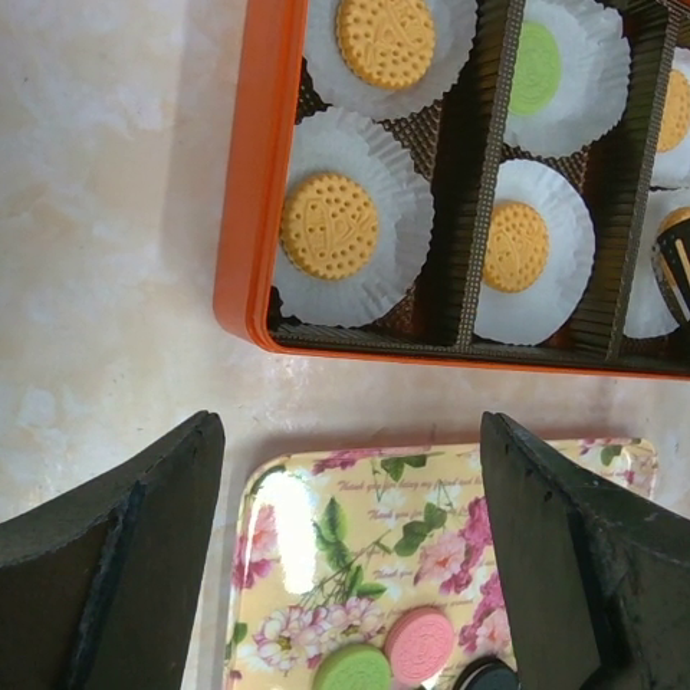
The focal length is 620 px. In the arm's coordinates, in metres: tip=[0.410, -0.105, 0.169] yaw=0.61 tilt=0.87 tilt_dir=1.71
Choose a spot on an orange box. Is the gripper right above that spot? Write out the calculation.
Orange box: at (265, 108)
Where the gripper would land: (194, 352)
Offset right in the image ≈ 0.019 m
Offset up in the image ≈ 0.098 m
Image right, in the arm's axes = (cos(yaw), sin(yaw)) = (cos(0.61), sin(0.61)) = (0.820, 0.573)
Image up, in the arm's axes = (-sin(yaw), cos(yaw)) = (-0.573, 0.820)
Move = offset right × image right + offset up × image up = 0.019 × (0.820, 0.573) + 0.098 × (-0.573, 0.820) = (-0.041, 0.091) m
Target = tip + move = (0.410, -0.105) + (-0.041, 0.091) = (0.369, -0.014) m
Length of the move = √((-0.041)² + 0.091²) = 0.100 m
Lined up (within 0.02 m)? 0.100 ≥ 0.02, so no
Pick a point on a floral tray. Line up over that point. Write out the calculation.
Floral tray: at (362, 521)
Where the gripper would land: (194, 352)
Offset right in the image ≈ 0.088 m
Offset up in the image ≈ -0.097 m
Image right, in the arm's axes = (cos(yaw), sin(yaw)) = (cos(0.61), sin(0.61)) = (0.820, 0.573)
Image up, in the arm's axes = (-sin(yaw), cos(yaw)) = (-0.573, 0.820)
Move = offset right × image right + offset up × image up = 0.088 × (0.820, 0.573) + (-0.097) × (-0.573, 0.820) = (0.128, -0.029) m
Target = tip + move = (0.410, -0.105) + (0.128, -0.029) = (0.538, -0.134) m
Length of the move = √(0.128² + (-0.029)²) = 0.131 m
Lined up already (within 0.02 m)? 0.131 ≥ 0.02, so no
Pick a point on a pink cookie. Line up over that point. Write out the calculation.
Pink cookie: at (421, 638)
Where the gripper would land: (194, 352)
Offset right in the image ≈ 0.125 m
Offset up in the image ≈ -0.173 m
Image right, in the arm's axes = (cos(yaw), sin(yaw)) = (cos(0.61), sin(0.61)) = (0.820, 0.573)
Image up, in the arm's axes = (-sin(yaw), cos(yaw)) = (-0.573, 0.820)
Move = offset right × image right + offset up × image up = 0.125 × (0.820, 0.573) + (-0.173) × (-0.573, 0.820) = (0.202, -0.070) m
Target = tip + move = (0.410, -0.105) + (0.202, -0.070) = (0.612, -0.175) m
Length of the move = √(0.202² + (-0.070)²) = 0.214 m
Lined up already (within 0.02 m)? 0.214 ≥ 0.02, so no
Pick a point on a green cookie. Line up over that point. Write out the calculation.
Green cookie: at (535, 71)
Where the gripper would land: (194, 352)
Offset right in the image ≈ 0.178 m
Offset up in the image ≈ 0.141 m
Image right, in the arm's axes = (cos(yaw), sin(yaw)) = (cos(0.61), sin(0.61)) = (0.820, 0.573)
Image up, in the arm's axes = (-sin(yaw), cos(yaw)) = (-0.573, 0.820)
Move = offset right × image right + offset up × image up = 0.178 × (0.820, 0.573) + 0.141 × (-0.573, 0.820) = (0.065, 0.218) m
Target = tip + move = (0.410, -0.105) + (0.065, 0.218) = (0.475, 0.113) m
Length of the move = √(0.065² + 0.218²) = 0.227 m
Lined up already (within 0.02 m)? 0.227 ≥ 0.02, so no
